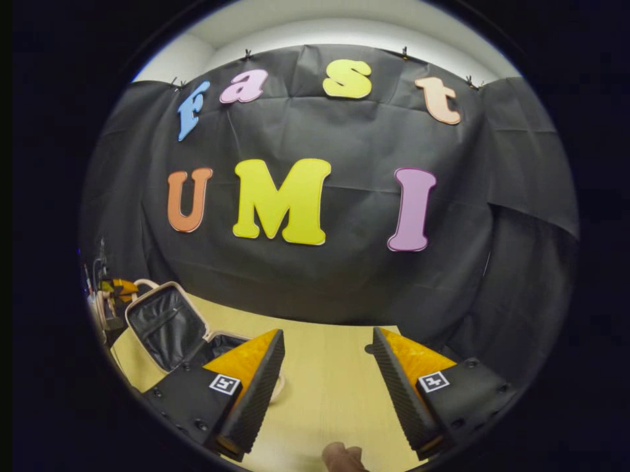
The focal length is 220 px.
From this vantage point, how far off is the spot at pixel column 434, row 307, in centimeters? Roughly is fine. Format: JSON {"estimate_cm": 73}
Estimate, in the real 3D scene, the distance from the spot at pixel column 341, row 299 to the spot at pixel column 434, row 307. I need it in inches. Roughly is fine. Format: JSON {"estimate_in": 17}
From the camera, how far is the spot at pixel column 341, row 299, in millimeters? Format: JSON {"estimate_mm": 732}
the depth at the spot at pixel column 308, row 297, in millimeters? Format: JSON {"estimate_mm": 741}
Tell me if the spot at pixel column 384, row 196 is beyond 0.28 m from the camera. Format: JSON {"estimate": true}
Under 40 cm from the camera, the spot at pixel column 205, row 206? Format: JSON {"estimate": false}
